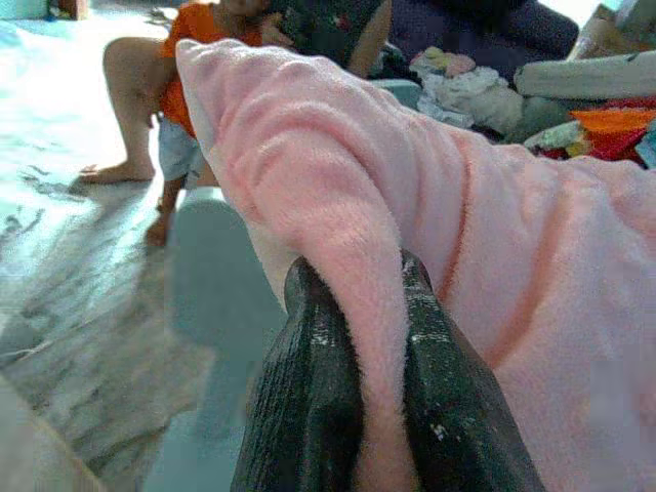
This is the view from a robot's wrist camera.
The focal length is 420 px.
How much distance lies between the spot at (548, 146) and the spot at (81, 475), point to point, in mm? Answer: ~1409 mm
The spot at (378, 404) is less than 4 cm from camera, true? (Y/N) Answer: N
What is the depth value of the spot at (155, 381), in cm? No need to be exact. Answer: ~91 cm
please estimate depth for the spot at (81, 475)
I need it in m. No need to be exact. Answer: ~0.76 m
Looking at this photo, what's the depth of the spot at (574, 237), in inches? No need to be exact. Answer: ~5 in
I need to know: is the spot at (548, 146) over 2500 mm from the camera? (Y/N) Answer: N
